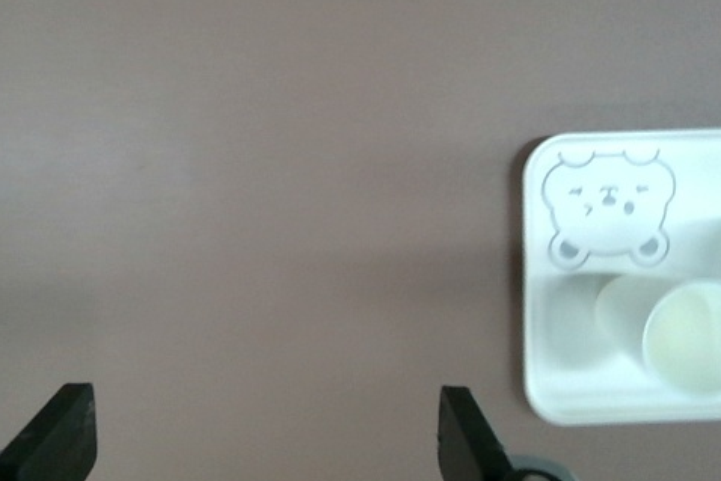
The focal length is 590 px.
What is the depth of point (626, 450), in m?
0.458
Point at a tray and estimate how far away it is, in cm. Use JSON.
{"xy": [696, 190], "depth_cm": 44.5}
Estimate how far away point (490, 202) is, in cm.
44.9
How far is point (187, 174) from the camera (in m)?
0.449
